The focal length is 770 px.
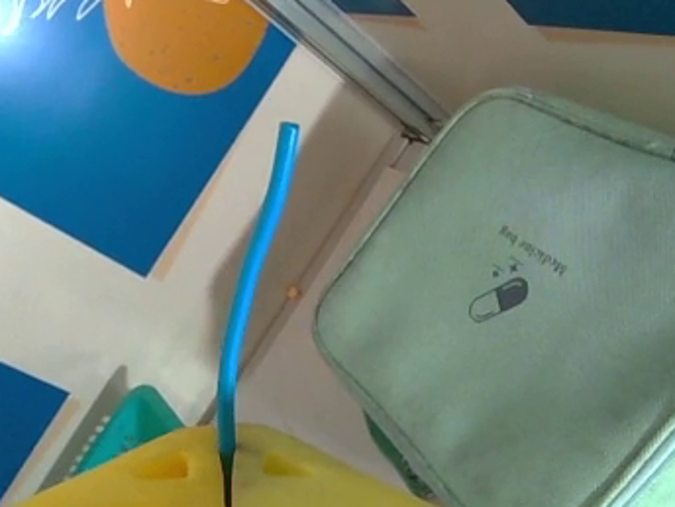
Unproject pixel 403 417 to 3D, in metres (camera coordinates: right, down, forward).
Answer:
(0.037, 0.095, 0.472)

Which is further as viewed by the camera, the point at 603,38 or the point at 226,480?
the point at 603,38

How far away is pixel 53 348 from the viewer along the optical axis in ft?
2.15

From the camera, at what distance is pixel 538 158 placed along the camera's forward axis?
49.3cm

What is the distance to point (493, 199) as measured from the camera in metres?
0.50

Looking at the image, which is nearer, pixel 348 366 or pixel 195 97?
pixel 348 366

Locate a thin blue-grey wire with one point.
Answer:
(254, 272)

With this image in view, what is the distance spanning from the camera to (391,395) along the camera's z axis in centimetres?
48.4

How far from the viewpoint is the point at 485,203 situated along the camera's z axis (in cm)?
50.6

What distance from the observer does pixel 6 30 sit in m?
0.55

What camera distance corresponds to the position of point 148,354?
70.9cm

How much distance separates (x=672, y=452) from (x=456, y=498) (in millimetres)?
106

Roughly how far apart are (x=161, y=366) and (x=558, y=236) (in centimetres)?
40.7

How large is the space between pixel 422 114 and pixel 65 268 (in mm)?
363

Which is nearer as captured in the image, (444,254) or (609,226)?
(609,226)

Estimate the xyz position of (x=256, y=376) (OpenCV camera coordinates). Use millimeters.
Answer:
(-78, 115, 736)

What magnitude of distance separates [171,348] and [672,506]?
44.9cm

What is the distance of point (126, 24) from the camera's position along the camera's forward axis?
601 mm
